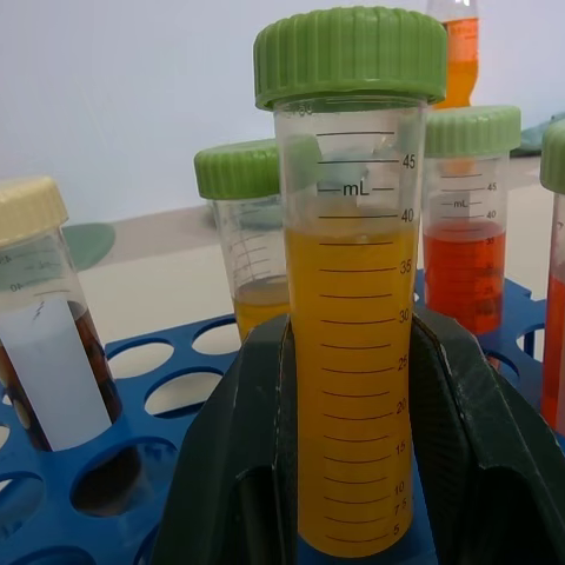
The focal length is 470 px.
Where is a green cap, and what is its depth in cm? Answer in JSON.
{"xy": [340, 50], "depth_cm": 6.9}
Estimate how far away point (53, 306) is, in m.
0.127
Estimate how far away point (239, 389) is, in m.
0.072
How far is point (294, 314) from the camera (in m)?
0.091
